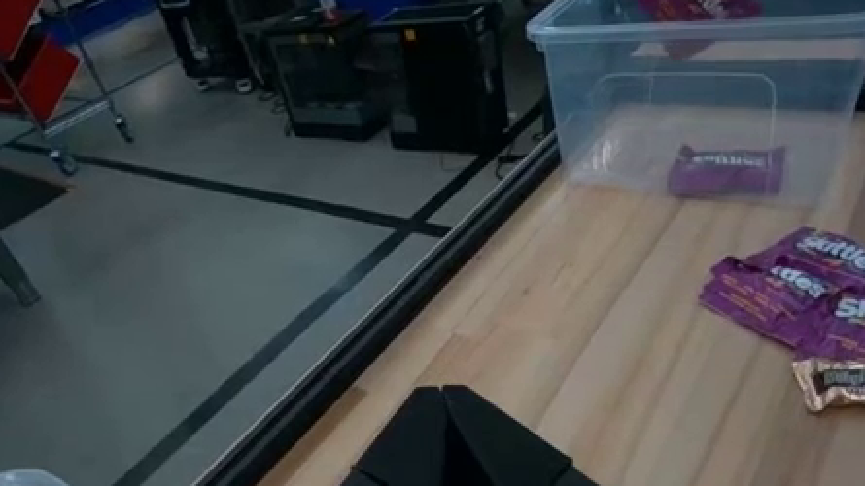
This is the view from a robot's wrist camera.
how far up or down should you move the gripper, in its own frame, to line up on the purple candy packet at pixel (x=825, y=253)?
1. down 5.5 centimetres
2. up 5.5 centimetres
1
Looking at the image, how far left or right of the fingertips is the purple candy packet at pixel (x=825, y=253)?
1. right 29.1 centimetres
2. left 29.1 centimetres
1
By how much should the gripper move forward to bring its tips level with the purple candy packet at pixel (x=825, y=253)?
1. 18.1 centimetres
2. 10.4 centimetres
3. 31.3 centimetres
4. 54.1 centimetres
3
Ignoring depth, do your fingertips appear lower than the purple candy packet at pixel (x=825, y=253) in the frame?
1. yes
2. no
1
